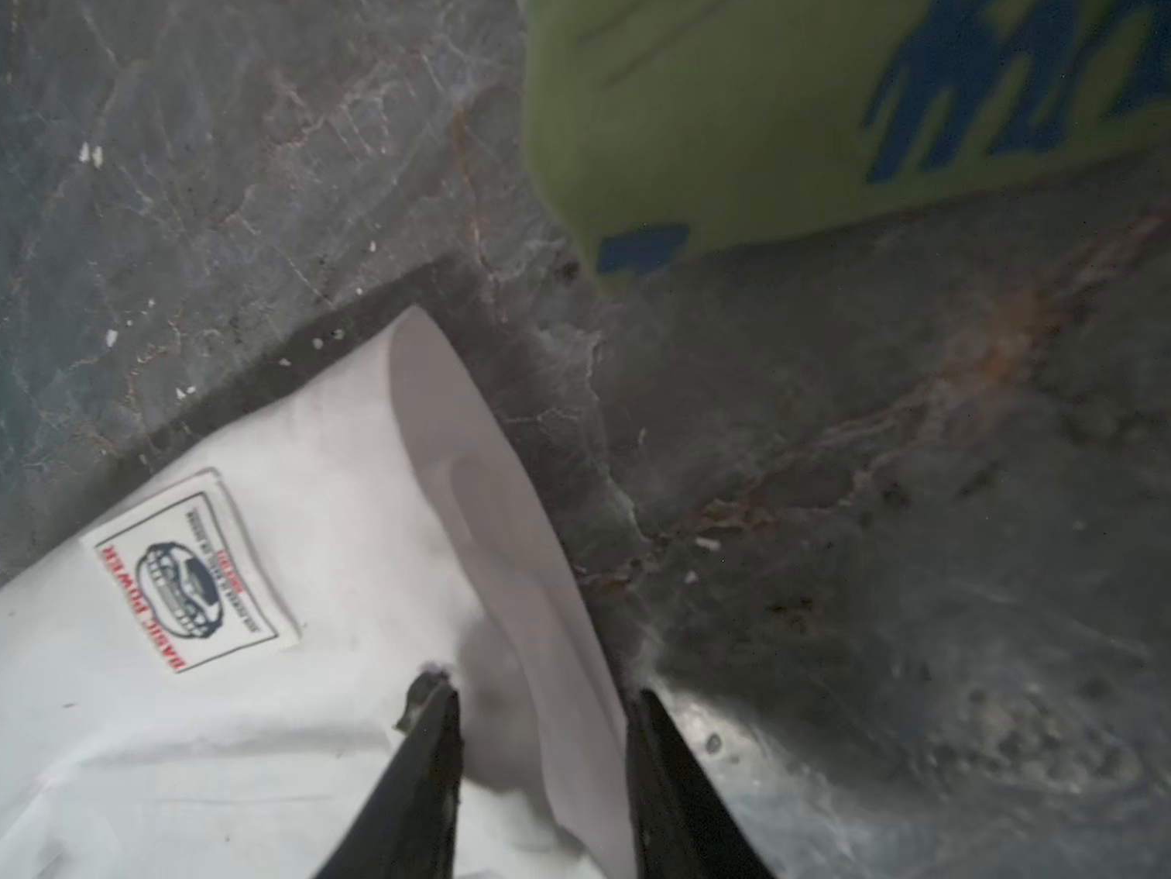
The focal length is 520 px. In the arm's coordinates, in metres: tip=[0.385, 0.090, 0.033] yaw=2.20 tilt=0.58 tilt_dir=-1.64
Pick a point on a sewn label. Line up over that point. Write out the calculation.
Sewn label: at (196, 577)
Spot straight below the gripper: (543, 710)
Gap right in the image ≈ -0.081 m
Gap up in the image ≈ 0.013 m
Image right, in the arm's axes = (cos(yaw), sin(yaw)) = (cos(2.20), sin(2.20)) = (-0.589, 0.808)
Image up, in the arm's axes = (-sin(yaw), cos(yaw)) = (-0.808, -0.589)
Move = gap right · image right + gap up · image up = -0.081 · (-0.589, 0.808) + 0.013 · (-0.808, -0.589) = (0.037, -0.073) m
New position = tip + move = (0.385, 0.090) + (0.037, -0.073) = (0.422, 0.017) m
Distance to move = √(0.037² + (-0.073)²) = 0.082 m
Already lined up (within 0.02 m)? 0.082 ≥ 0.02, so no
